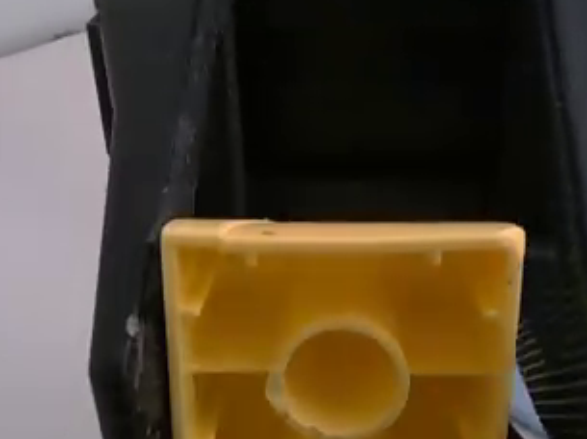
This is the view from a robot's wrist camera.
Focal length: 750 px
Q: What distance separates the spot at pixel column 133, row 0 from the yellow block at pixel column 347, row 438 (inches)?
A: around 2.4 inches
Q: Please determine whether the yellow block at pixel column 347, row 438 is closer to the camera than the spot at pixel column 37, row 151. Write 1 for yes and 0 for no.
A: 1
Q: how far away is the spot at pixel column 185, row 305 from the camera in this shot
I need it in inches.
A: around 2.8 inches
Q: The spot at pixel column 231, row 422 and the spot at pixel column 133, row 0: which of them is farther from the lens?
A: the spot at pixel column 133, row 0
Q: camera to the spot at pixel column 68, row 205 distance pls
I need it in inches.
A: around 20.9 inches
Q: Is the spot at pixel column 584, row 149 set back farther from the camera than the spot at pixel column 52, row 197? Write 1 for yes and 0 for no.
A: 0
Q: What is the true 3D distance from the spot at pixel column 68, row 205 to the spot at pixel column 52, row 197 (inches)?
A: around 0.5 inches
Q: Please compute the straight-line distance between the spot at pixel column 37, row 151 and the spot at pixel column 584, row 149. I need it in inches.
A: around 21.2 inches
